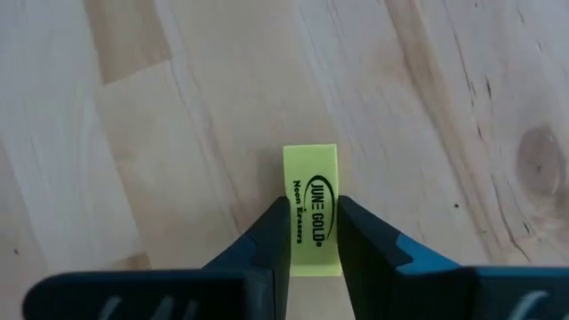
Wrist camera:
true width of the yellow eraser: 1.4 cm.
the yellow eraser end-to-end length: 4.2 cm.
